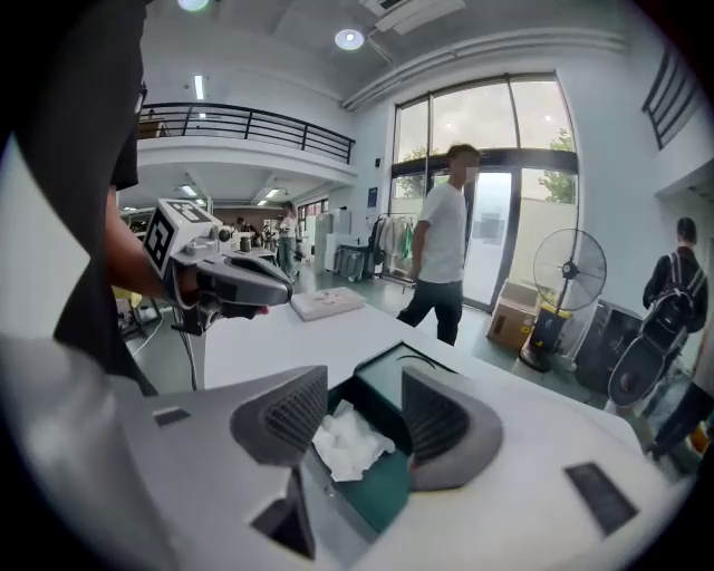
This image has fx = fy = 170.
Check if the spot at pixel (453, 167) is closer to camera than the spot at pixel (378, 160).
yes
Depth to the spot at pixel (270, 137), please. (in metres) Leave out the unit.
2.71
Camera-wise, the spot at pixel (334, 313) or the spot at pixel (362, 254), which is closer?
spot at pixel (334, 313)
